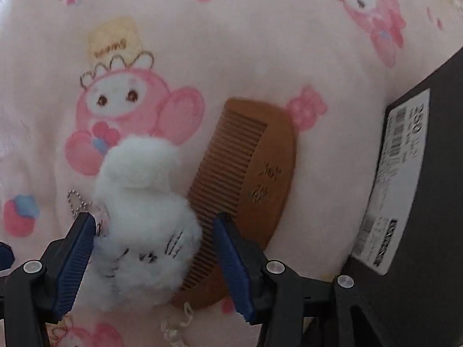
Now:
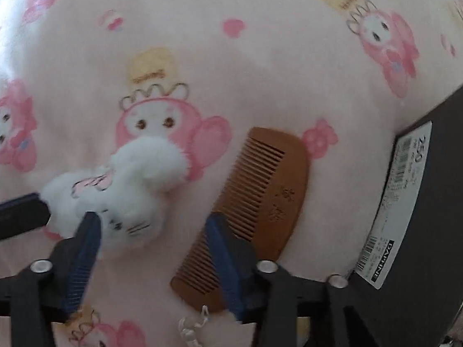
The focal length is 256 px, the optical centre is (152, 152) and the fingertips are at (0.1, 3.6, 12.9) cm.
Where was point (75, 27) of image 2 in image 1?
[34, 4]
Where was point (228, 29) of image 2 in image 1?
out of view
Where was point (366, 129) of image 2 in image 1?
[357, 98]
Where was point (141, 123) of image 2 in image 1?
[102, 99]
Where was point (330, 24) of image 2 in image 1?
out of view
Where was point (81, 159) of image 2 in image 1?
[40, 145]
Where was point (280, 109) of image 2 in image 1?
[259, 77]
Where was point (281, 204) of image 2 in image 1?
[266, 184]
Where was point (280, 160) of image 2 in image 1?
[262, 135]
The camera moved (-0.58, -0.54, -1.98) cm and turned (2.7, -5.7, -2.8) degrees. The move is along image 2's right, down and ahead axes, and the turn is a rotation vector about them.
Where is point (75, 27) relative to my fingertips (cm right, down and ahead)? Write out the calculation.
In image 1: (34, 4)
Lens distortion: too large to triangulate
Depth by eye ≈ 20.7 cm
Right of the camera ≈ -7.1 cm
Down from the camera ≈ -11.5 cm
From the fingertips = (right, down, depth) − fingertips = (-7.1, -11.5, 20.7) − (0.1, 3.6, 12.9) = (-7.2, -15.1, 7.8) cm
Would closing now pinch that exact spot? no
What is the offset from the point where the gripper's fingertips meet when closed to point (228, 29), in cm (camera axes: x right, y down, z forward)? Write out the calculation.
In image 1: out of view, so can't triangulate
Depth by eye ≈ 15.9 cm
Right of the camera ≈ 5.3 cm
Down from the camera ≈ -8.6 cm
From the fingertips = (right, down, depth) − fingertips = (5.3, -8.6, 15.9) − (0.1, 3.6, 12.9) = (5.2, -12.2, 3.0) cm
Would closing now pinch that exact spot? no
